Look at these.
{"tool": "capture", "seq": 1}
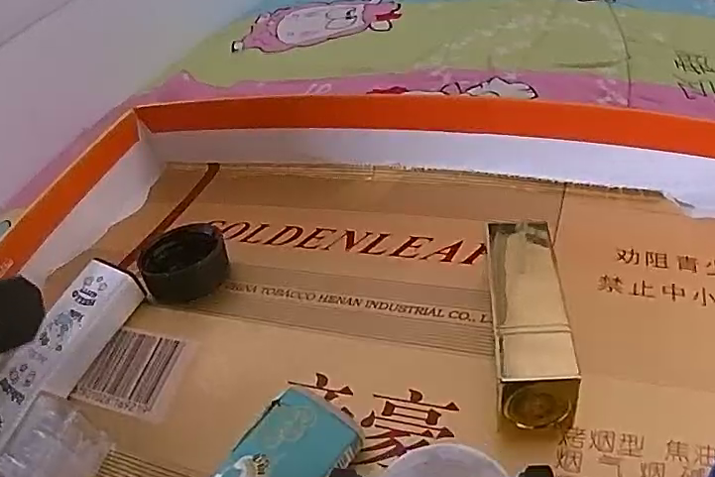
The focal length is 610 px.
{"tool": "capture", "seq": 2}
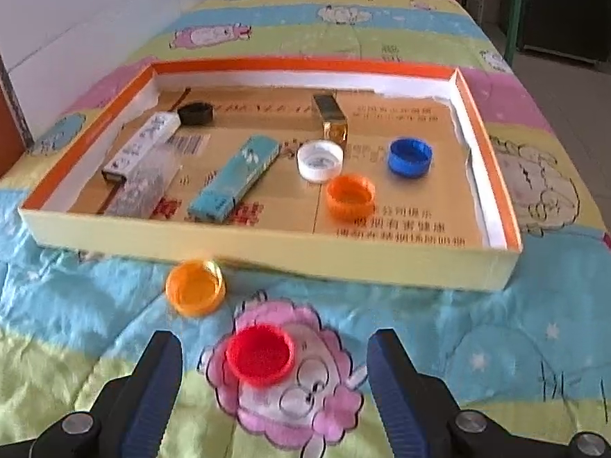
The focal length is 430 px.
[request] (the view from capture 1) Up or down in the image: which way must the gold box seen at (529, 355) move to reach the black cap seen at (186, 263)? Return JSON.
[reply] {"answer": "up"}
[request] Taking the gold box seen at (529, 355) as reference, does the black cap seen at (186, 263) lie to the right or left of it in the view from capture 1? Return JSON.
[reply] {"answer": "left"}
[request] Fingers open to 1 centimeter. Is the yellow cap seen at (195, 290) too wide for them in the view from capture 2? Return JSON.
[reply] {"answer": true}
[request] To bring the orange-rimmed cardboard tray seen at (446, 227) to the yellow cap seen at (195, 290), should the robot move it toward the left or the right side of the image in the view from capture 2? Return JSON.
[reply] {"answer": "left"}
